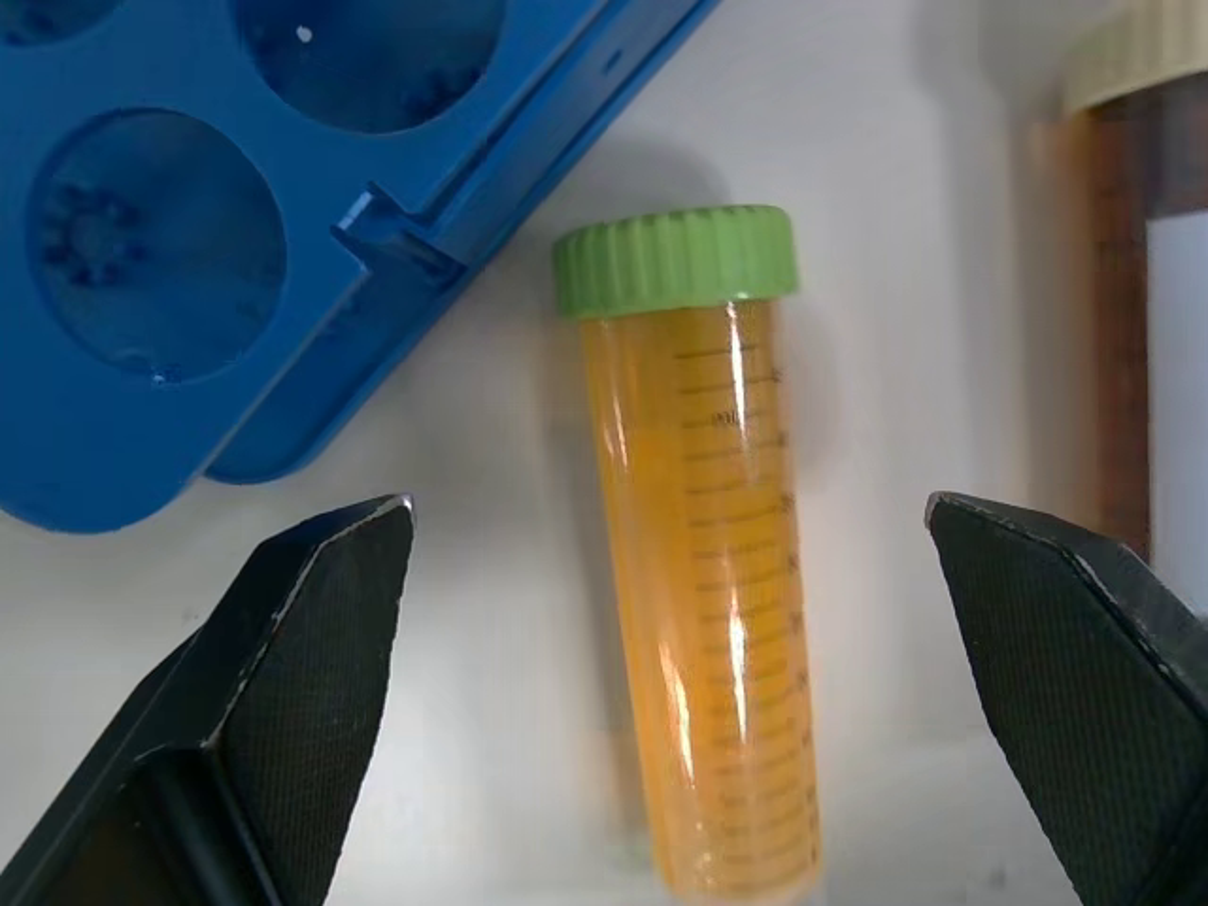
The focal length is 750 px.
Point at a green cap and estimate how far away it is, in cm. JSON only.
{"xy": [674, 257], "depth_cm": 10.2}
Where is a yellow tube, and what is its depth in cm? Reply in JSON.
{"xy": [708, 625], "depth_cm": 11.2}
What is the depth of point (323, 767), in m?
0.072
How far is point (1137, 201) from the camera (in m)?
0.103
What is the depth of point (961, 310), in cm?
11.9
